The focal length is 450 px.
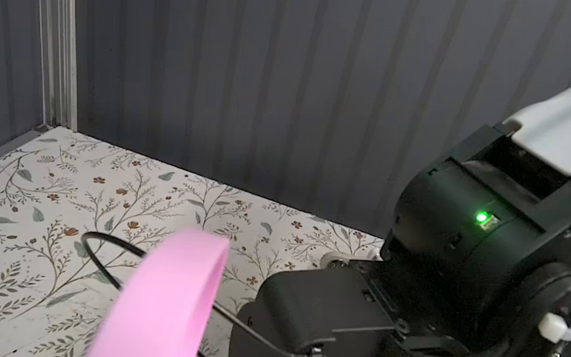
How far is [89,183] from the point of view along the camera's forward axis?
24.71 inches

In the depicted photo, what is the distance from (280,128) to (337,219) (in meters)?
0.175

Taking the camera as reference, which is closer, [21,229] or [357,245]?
[21,229]

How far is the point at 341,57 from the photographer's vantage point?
65.4 cm

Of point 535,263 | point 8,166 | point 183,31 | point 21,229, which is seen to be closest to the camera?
point 535,263

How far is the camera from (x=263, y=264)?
57.3 centimetres

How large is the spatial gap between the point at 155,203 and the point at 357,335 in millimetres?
493

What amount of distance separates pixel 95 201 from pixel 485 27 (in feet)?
1.825

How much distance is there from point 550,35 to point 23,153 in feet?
2.408

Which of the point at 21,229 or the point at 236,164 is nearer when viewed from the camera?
the point at 21,229

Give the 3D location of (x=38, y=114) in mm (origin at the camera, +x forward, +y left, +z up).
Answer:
(750, 420, 100)

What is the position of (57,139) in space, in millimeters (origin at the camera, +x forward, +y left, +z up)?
(698, 362, 56)

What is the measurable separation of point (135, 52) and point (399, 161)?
17.54 inches

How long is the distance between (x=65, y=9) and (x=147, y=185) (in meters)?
0.295

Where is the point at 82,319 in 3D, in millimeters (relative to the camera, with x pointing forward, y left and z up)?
(437, 205, -133)

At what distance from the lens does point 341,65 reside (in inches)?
25.87

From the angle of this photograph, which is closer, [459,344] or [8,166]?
[459,344]

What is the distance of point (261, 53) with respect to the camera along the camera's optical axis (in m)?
0.675

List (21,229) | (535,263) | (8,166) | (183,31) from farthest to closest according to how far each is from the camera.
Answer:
(183,31) > (8,166) > (21,229) > (535,263)

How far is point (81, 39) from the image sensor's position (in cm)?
72.8

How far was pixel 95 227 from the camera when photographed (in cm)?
55.4

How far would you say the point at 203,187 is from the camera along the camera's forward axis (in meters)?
0.691

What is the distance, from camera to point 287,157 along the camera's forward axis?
2.413ft
